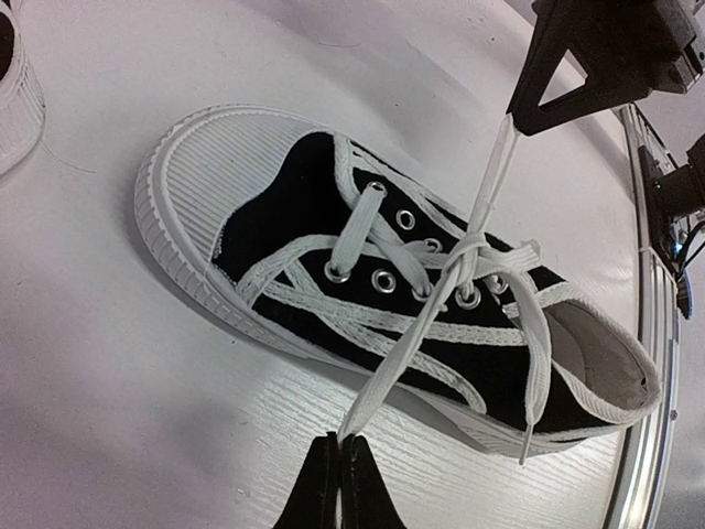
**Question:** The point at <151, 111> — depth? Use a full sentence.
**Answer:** The point at <151, 111> lies at roughly 16.0 cm from the camera.

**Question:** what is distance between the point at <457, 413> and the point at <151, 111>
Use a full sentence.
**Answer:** A straight line from the point at <457, 413> to the point at <151, 111> would be 19.9 cm long.

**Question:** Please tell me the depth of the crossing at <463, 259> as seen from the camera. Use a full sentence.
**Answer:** Along the camera's viewing axis, the crossing at <463, 259> is 11.6 cm out.

